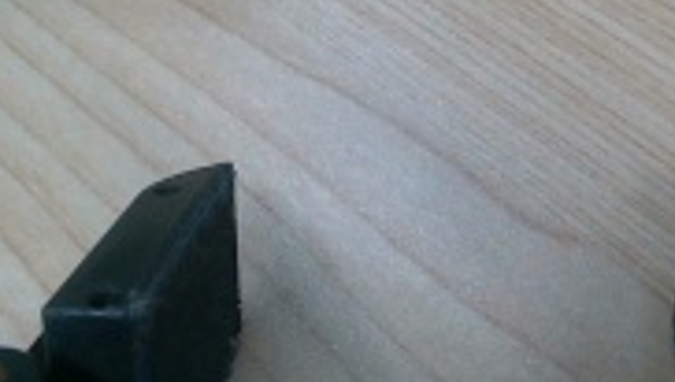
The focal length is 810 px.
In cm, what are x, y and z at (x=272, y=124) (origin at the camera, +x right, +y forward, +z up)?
(-1.0, 12.4, 1.0)

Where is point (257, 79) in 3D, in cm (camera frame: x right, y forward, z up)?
(-1.2, 12.8, 1.8)

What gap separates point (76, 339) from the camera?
6.5 cm

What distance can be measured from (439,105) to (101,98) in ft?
0.173

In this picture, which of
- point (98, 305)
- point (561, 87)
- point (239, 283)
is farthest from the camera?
point (561, 87)

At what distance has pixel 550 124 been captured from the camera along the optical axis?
121 mm

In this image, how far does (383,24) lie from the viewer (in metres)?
0.133

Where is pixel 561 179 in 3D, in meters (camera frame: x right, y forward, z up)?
(0.033, 0.116, 0.002)

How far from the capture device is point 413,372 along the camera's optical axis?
0.103 metres

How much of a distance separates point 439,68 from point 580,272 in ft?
0.130

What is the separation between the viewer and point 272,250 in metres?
0.113

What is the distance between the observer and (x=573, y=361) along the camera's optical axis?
10.3 cm

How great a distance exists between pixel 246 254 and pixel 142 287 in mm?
46

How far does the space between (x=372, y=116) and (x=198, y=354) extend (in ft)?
0.182

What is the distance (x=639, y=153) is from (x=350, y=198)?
4.3 cm

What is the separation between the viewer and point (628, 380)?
101 mm

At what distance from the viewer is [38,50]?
134 mm

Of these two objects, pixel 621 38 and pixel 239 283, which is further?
pixel 621 38

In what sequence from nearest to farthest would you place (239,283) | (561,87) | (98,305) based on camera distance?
(98,305) < (239,283) < (561,87)

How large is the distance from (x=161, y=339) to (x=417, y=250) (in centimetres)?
5.1

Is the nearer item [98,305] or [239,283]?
[98,305]

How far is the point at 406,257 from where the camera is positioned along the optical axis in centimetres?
11.1

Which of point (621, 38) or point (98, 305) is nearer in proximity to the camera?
point (98, 305)
